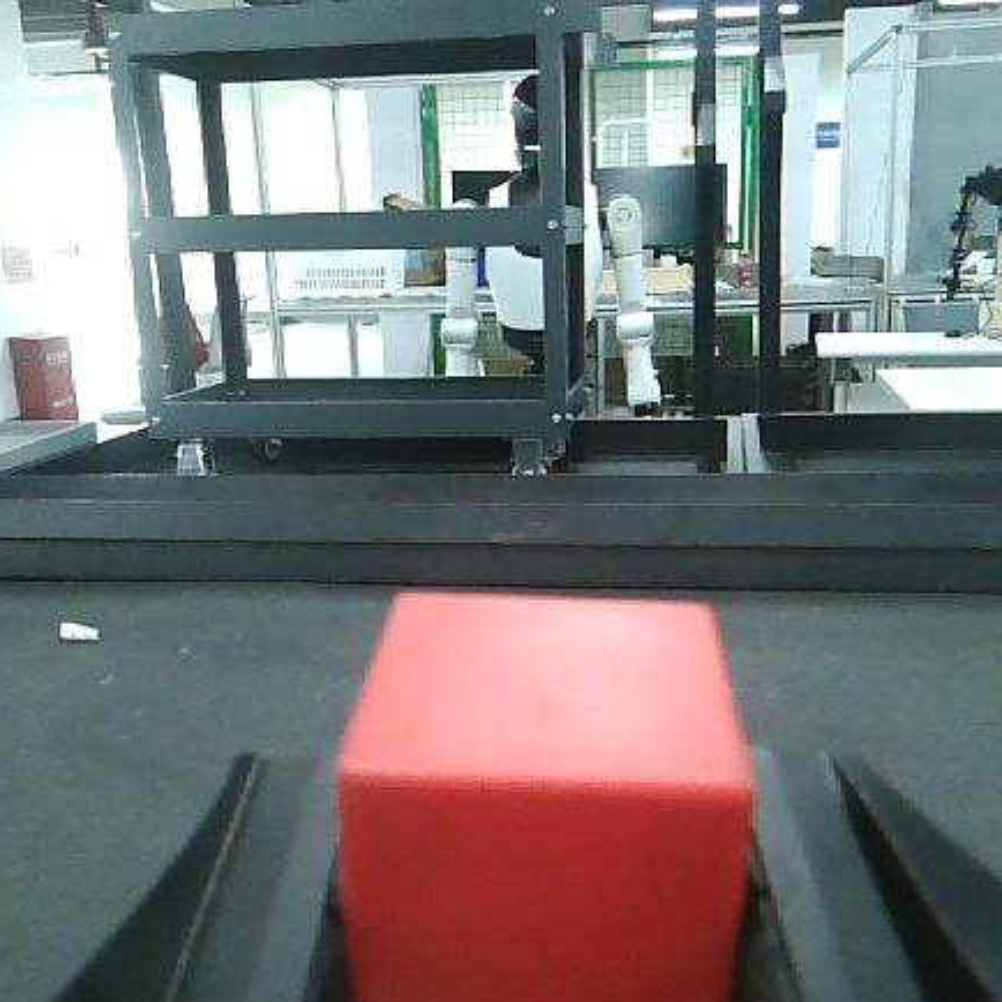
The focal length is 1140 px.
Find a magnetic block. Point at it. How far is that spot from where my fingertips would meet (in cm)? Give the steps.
Where the fingertips would meet: at (528, 801), depth ≈ 12.0 cm
Magnetic block: at (546, 779), depth ≈ 8.5 cm
Forward = object depth - fingertip depth = 8.5 - 12.0 = -3.5 cm
Right of the fingertips ≈ 0.1 cm
Down from the fingertips ≈ -1.0 cm
Straight-line distance = √(forward² + right² + down²) = √((-3.5)² + 0.1² + (-1.0)²) = 3.6 cm
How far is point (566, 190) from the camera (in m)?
1.847
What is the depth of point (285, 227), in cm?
174.5
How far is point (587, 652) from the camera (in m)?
0.100
